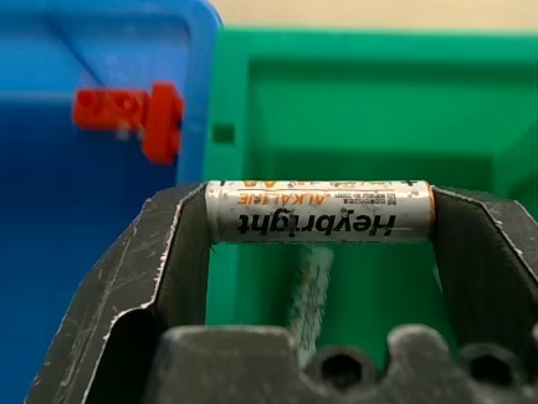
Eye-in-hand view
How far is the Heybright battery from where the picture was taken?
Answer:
Approx. 98 mm
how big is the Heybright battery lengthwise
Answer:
Approx. 46 mm
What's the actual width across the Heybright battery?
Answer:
Approx. 12 mm
